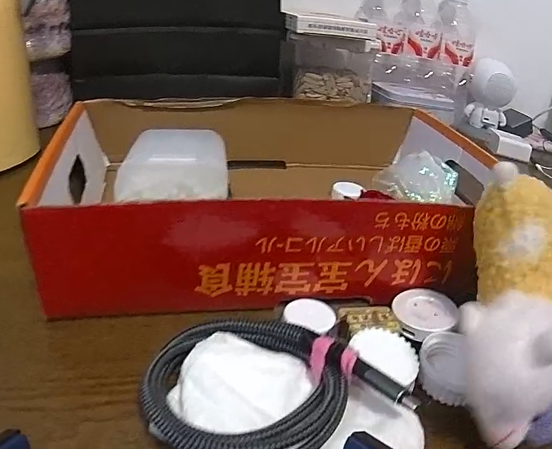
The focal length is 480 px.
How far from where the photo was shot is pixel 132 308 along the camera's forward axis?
251 mm

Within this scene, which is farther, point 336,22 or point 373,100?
point 373,100

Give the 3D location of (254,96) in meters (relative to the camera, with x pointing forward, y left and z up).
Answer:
(0.596, 0.023, 0.163)

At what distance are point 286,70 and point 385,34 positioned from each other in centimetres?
16.9

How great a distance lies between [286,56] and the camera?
60.0cm

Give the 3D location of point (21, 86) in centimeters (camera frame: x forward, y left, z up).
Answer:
(43.5, 25.3, 15.5)

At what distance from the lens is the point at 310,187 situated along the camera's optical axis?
438 millimetres

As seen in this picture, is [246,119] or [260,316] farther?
[246,119]

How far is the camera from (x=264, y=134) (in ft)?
1.502

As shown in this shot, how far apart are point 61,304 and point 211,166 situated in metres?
0.117

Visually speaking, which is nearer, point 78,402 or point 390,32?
point 78,402

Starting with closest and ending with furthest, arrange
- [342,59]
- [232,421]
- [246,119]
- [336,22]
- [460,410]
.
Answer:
[232,421], [460,410], [246,119], [336,22], [342,59]

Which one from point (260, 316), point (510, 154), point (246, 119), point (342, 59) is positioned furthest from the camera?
point (510, 154)

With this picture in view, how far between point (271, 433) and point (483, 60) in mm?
721

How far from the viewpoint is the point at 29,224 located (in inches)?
8.34

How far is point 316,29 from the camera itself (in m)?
0.525

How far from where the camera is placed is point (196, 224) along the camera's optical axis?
23.2 centimetres

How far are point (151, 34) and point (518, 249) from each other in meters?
0.489

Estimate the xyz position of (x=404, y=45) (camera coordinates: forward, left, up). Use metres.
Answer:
(0.661, -0.196, 0.268)

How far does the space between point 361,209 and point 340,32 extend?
360mm

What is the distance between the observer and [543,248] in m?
0.210

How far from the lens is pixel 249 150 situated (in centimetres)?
46.3

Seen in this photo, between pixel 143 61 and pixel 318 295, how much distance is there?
0.419 metres
